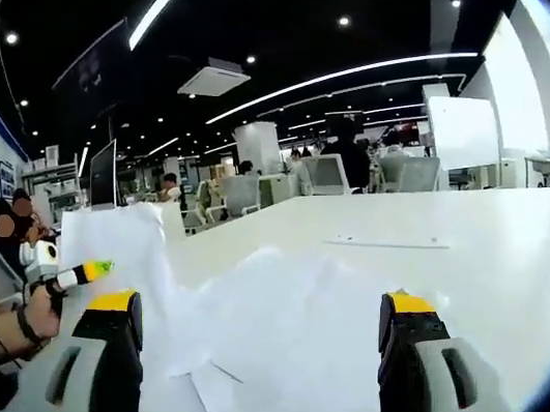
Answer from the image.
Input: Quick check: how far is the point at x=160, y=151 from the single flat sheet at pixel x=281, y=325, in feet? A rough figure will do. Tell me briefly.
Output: Best guess: 17 ft.
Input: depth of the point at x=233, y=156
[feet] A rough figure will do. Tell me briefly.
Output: 17 ft.
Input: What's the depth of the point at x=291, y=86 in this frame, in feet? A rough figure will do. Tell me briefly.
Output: Roughly 13 ft.
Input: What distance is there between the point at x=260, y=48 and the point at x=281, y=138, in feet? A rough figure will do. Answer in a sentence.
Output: I'd say 9 ft.
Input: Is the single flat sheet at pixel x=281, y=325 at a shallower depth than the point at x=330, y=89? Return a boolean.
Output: true
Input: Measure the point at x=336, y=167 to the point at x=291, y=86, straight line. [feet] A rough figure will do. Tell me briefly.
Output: Roughly 10 ft.
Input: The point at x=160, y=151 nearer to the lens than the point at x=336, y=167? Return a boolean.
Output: false
